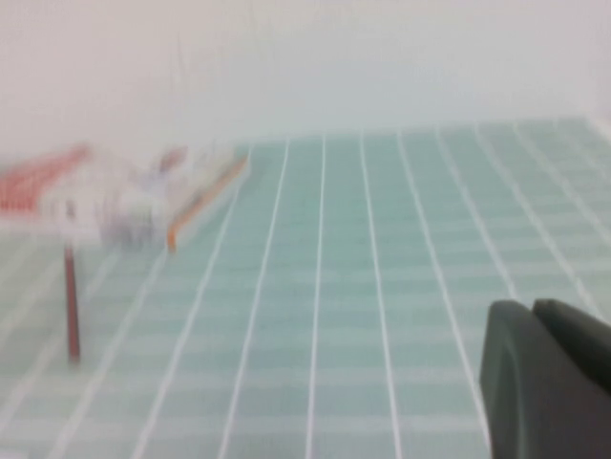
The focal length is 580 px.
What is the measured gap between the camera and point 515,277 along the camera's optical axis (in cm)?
41.0

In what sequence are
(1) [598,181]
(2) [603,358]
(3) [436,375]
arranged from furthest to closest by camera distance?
(1) [598,181], (3) [436,375], (2) [603,358]

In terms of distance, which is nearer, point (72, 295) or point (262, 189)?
point (72, 295)

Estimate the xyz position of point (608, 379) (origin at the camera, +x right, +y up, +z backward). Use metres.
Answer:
(0.044, -0.020, -0.083)

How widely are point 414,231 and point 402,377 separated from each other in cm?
17.5

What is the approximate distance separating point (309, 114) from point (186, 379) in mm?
425

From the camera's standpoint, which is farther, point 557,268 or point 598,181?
point 598,181

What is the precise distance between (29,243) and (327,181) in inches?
11.33

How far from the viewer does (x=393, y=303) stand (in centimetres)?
39.5

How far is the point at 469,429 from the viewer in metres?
0.295

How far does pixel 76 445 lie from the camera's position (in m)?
0.310

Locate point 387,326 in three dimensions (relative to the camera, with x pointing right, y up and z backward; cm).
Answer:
(5.8, -5.9, -37.5)

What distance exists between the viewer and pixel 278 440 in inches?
11.85

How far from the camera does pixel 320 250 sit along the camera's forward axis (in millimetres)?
469

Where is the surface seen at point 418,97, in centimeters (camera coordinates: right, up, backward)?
(14.1, 16.3, -67.9)

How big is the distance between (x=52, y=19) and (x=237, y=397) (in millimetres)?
523

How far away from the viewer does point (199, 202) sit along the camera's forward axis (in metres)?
0.563

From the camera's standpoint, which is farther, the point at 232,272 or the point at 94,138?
the point at 94,138

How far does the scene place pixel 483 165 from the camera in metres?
0.587

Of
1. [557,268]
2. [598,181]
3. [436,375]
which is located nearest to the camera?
[436,375]

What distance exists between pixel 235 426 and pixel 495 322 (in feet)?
0.764

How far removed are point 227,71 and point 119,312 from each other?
358 millimetres

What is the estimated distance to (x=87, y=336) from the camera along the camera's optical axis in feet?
1.294
